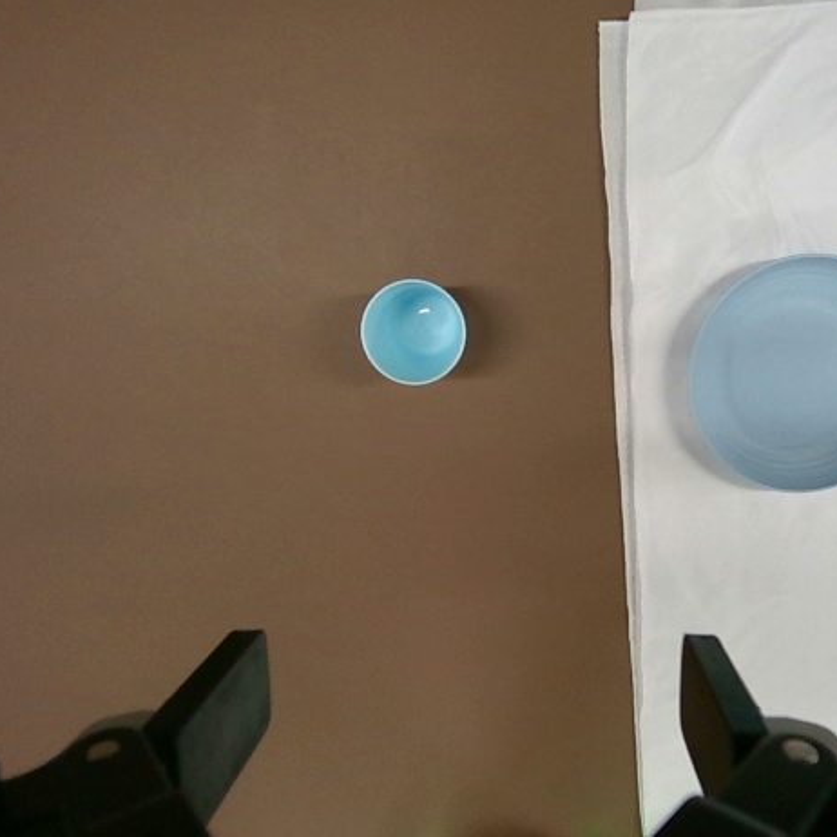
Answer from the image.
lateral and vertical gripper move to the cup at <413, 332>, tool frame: 8cm to the left, 9cm up
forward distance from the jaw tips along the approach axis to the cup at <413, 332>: 43cm
